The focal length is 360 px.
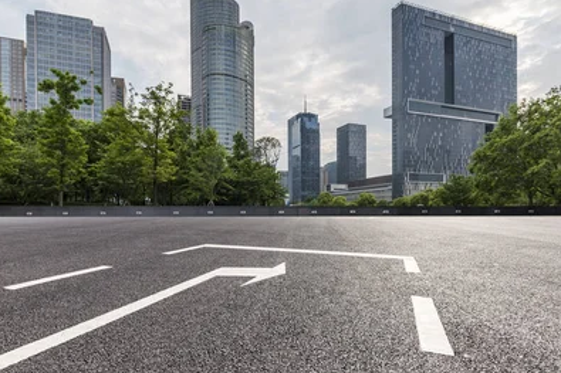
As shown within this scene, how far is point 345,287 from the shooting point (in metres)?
3.36

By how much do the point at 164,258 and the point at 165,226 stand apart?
25.3 feet

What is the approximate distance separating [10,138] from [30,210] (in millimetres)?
15413

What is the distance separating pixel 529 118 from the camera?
39.3m

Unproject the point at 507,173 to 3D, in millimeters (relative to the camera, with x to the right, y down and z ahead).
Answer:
(23020, -1122, 37215)

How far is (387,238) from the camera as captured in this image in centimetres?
802

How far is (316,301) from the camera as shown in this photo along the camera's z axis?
286cm

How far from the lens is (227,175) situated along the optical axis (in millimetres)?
45713

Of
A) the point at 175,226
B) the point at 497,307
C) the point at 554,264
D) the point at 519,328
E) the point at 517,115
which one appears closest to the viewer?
the point at 519,328

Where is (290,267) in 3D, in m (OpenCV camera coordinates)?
(0.12, 1.01, 4.36)

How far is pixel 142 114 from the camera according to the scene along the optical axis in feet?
126

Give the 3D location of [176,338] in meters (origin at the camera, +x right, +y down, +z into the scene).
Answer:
(-0.60, 0.89, 2.01)

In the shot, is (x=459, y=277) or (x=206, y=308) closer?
(x=206, y=308)

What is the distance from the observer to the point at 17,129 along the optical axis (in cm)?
4288

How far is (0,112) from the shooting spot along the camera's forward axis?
3449 cm

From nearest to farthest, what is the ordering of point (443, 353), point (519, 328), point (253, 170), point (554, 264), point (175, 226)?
point (443, 353), point (519, 328), point (554, 264), point (175, 226), point (253, 170)

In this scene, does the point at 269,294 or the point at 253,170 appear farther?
the point at 253,170

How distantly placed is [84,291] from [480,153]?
145ft

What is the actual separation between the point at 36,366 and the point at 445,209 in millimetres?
32770

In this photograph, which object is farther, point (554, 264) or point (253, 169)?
point (253, 169)

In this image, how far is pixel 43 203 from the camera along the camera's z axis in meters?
42.3

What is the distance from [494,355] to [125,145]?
3993cm

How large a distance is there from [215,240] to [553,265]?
5.57 m
